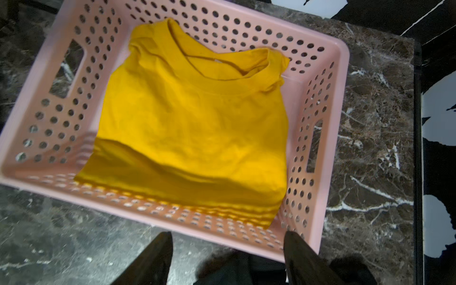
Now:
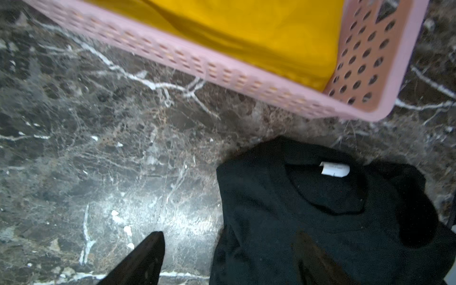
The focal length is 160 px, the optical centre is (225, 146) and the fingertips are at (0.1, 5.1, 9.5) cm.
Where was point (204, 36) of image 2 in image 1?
[182, 177]
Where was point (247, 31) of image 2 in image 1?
[214, 169]
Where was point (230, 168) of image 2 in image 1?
[206, 279]
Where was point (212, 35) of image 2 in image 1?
[188, 175]
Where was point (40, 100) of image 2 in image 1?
[47, 229]
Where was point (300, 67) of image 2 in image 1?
[258, 192]
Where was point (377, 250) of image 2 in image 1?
out of view
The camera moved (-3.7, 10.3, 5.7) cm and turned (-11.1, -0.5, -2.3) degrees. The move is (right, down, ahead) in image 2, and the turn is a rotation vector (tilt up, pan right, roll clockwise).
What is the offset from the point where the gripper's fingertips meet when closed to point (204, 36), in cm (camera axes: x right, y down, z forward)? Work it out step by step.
Match in image 1: (182, 177)
Lens distortion: small, but non-square pixels can throw off triangulation
Depth ≈ 17.1 cm
Right of the camera ≈ -2.3 cm
Down from the camera ≈ -10.9 cm
Offset = (right, down, depth) − fingertips = (-2.3, -10.9, 17.1) − (0.1, 5.1, 9.5) = (-2.4, -16.0, 7.6) cm
Between the fingers? no
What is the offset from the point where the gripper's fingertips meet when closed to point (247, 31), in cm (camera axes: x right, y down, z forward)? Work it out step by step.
Match in image 1: (214, 169)
Lens distortion: small, but non-square pixels can throw off triangulation
Depth ≈ 17.4 cm
Right of the camera ≈ 2.3 cm
Down from the camera ≈ -11.7 cm
Offset = (right, down, depth) − fingertips = (2.3, -11.7, 17.4) − (0.1, 5.1, 9.5) = (2.2, -16.8, 7.9) cm
Between the fingers? no
